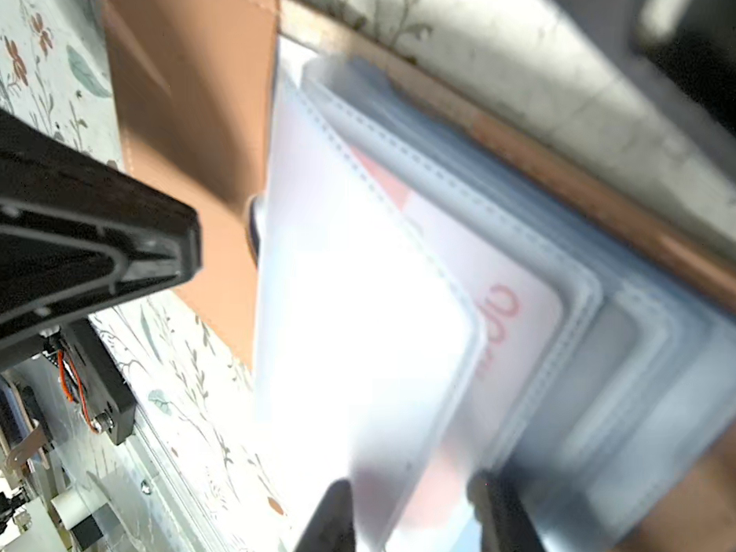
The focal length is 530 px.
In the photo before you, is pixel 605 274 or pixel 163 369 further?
pixel 163 369

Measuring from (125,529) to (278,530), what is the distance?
1.205 ft

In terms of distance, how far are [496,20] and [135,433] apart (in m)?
0.360

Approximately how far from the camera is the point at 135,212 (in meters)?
0.114

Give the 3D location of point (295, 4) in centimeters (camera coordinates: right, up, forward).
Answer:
(-1.3, 4.6, 9.3)

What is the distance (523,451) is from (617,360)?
0.024 metres

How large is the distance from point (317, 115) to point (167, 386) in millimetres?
201

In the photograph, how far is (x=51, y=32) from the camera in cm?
19.3

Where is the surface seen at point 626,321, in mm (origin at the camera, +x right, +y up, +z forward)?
(35, -6, 68)

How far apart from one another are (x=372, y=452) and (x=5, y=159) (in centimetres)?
8.9

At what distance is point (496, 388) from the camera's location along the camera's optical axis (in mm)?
85

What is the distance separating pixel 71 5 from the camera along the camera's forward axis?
6.77 inches

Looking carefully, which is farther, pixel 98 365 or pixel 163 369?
pixel 98 365

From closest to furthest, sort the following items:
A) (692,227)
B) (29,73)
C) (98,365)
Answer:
1. (692,227)
2. (29,73)
3. (98,365)

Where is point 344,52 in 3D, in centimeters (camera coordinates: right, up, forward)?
(-0.4, 3.7, 9.0)

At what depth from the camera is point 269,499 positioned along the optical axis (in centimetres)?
22.2

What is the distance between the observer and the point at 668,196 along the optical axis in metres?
0.062

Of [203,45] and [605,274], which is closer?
[605,274]

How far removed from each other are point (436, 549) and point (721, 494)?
61 millimetres

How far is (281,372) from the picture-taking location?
0.445 ft

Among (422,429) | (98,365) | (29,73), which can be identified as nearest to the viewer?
(422,429)

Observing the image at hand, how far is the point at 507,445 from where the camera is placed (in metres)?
0.089

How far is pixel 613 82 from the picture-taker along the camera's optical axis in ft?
0.201
